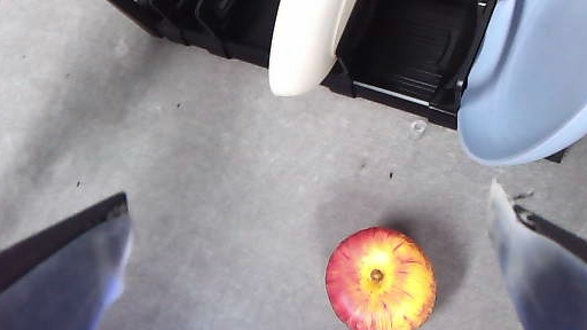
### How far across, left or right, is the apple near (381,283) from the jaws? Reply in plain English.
To line the gripper up with the apple near (381,283), it needs to move 4.2 cm to the right.

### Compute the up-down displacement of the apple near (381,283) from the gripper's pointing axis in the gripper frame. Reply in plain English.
In the gripper frame, the apple near (381,283)'s up/down displacement from the approach line is 14.9 cm down.

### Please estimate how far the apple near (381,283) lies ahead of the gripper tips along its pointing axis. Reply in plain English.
For the fingertips to be even with the apple near (381,283), the arm must advance 14.9 cm.

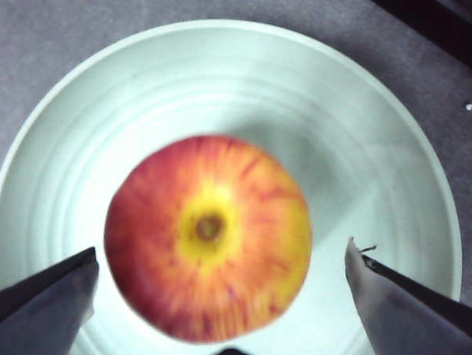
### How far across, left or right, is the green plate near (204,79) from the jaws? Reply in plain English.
To line the gripper up with the green plate near (204,79), it needs to move 1.0 cm to the left.

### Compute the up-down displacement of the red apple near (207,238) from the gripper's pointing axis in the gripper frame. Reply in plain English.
In the gripper frame, the red apple near (207,238)'s up/down displacement from the approach line is 2.1 cm up.

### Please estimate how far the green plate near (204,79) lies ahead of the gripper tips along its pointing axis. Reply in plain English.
For the fingertips to be even with the green plate near (204,79), the arm must advance 6.1 cm.

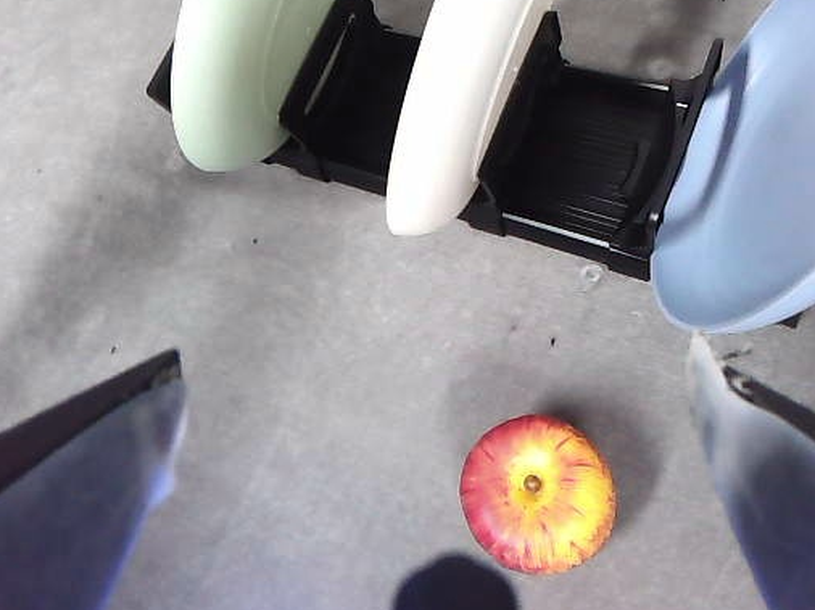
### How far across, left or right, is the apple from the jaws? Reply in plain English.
To line the gripper up with the apple, it needs to move 4.3 cm to the right.

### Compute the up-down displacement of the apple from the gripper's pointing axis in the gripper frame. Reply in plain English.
In the gripper frame, the apple's up/down displacement from the approach line is 15.6 cm down.

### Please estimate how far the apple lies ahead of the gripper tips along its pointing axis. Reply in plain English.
For the fingertips to be even with the apple, the arm must advance 14.5 cm.

